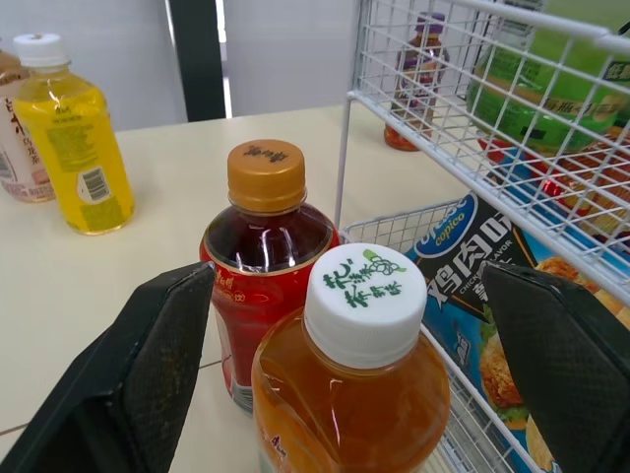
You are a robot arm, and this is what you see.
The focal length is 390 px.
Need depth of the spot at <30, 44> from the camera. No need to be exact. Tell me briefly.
Its depth is about 0.27 metres.

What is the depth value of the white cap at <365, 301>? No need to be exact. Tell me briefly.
I'd estimate 0.09 metres.

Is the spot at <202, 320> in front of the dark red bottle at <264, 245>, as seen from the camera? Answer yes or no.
Yes.

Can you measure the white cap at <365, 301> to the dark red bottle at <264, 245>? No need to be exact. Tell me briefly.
Best guess: 0.07 metres.

